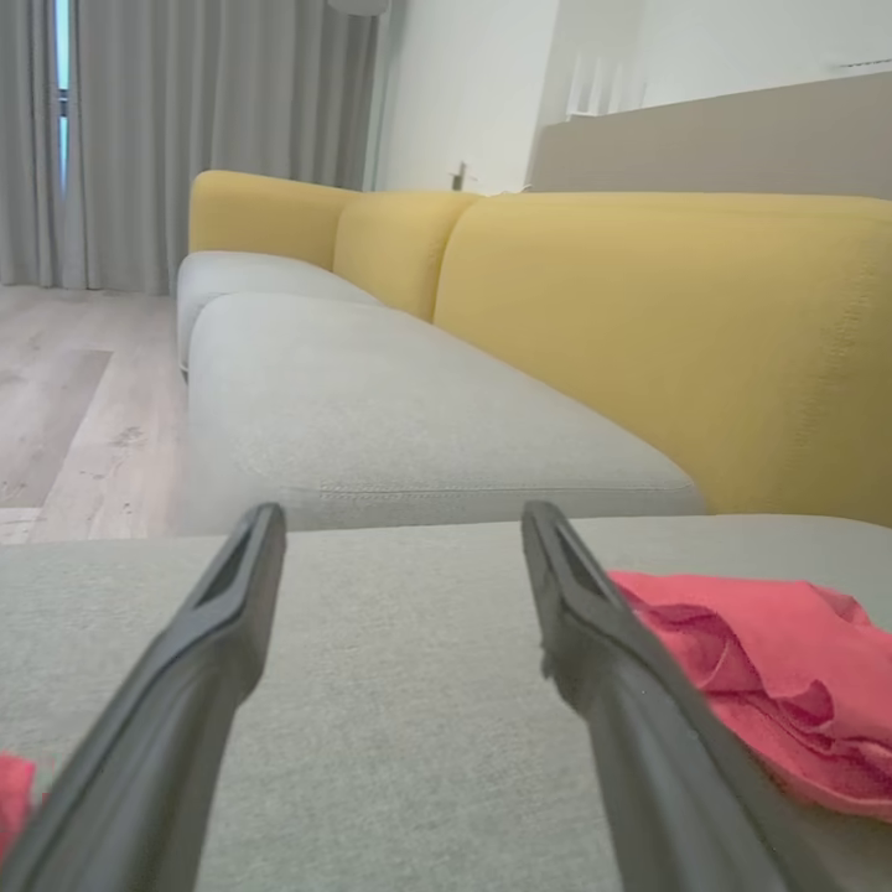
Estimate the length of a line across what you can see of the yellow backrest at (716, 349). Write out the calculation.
True span: about 40.9 cm
Opposite edges: (703, 493), (732, 194)
Span in pixels = sqrt((732 - 703)^2 + (493 - 194)^2) = 300 px
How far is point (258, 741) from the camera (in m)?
0.22
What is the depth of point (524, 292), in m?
1.20
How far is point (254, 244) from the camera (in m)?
2.52
